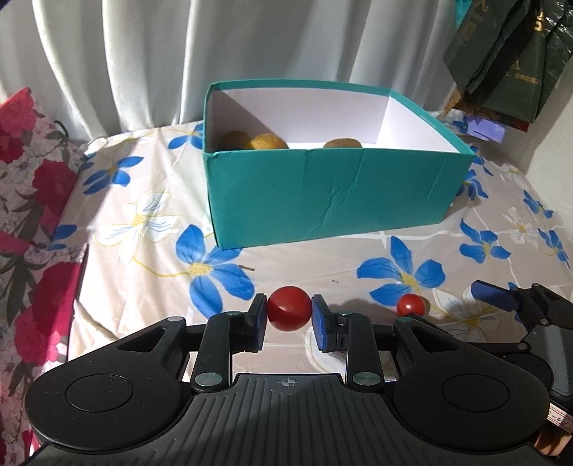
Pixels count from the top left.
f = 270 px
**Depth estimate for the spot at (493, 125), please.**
That's 0.382 m.

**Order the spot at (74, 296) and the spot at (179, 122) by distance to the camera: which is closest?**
The spot at (74, 296) is nearer the lens.

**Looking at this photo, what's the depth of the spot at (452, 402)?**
I'd say 0.046 m.

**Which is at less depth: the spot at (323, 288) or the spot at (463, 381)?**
The spot at (463, 381), I think.

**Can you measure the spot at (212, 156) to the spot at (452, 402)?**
That's roughly 0.192 m.

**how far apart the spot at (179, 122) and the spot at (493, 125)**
About 0.621 m.

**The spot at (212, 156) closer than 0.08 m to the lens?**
nope

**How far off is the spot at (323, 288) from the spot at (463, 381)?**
approx 0.189 m

